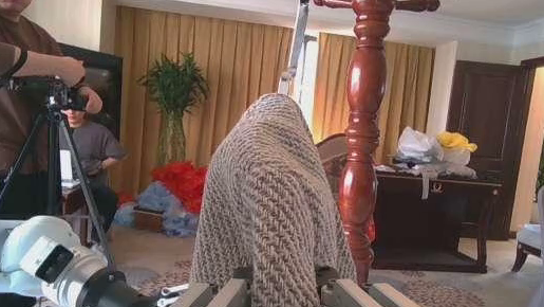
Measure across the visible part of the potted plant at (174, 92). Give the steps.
Actual size ~ 98.7 cm
Opposite edges: (168, 58), (185, 144)
Size in pixels = sqrt((185 - 168)**2 + (144 - 58)**2) = 88 px
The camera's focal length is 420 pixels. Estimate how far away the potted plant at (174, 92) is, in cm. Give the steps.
Distance = focal length * actual size / size in pixels = 420 * 98.7 / 88 = 471.1 cm
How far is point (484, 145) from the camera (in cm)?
479.5
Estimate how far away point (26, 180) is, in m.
1.627
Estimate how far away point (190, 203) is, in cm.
412.7
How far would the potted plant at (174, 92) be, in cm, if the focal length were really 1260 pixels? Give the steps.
Distance = focal length * actual size / size in pixels = 1260 * 98.7 / 88 = 1413.2 cm
